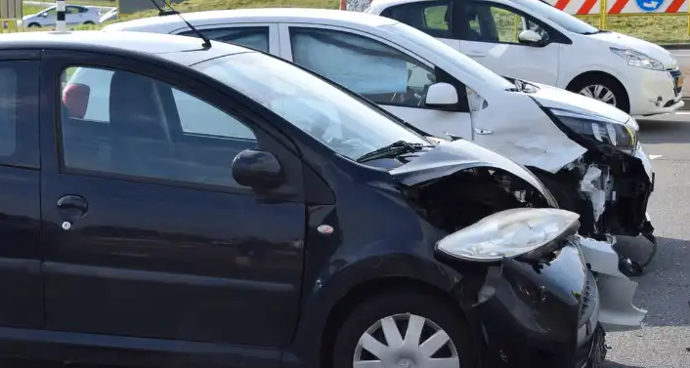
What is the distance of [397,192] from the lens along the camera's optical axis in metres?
4.64

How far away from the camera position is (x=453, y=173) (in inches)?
190

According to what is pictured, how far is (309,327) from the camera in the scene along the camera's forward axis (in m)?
4.71

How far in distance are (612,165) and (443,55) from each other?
127 cm

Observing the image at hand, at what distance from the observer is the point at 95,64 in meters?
4.99

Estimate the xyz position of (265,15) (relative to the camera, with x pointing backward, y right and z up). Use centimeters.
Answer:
(-831, -55, 116)

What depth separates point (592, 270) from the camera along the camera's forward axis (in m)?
5.33

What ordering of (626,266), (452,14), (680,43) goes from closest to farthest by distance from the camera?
(626,266)
(452,14)
(680,43)

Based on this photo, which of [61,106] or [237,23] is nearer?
[61,106]

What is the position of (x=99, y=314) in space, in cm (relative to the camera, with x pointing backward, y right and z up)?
(-486, -100, -53)

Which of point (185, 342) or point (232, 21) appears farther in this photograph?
point (232, 21)

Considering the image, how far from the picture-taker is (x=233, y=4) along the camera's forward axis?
38.5m

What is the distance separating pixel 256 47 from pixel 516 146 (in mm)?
1944

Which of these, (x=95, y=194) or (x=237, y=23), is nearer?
(x=95, y=194)

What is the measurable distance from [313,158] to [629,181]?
329cm

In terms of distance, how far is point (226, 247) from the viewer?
471cm

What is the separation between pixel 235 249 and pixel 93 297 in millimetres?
640

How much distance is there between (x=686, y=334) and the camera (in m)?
6.10

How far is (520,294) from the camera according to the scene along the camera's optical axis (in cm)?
452

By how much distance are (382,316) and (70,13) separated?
49.9 metres

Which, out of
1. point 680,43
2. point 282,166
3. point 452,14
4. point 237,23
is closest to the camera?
point 282,166

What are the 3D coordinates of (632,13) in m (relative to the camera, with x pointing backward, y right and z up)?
(-28.01, 6.51, 3.87)

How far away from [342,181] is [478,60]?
9.08 m
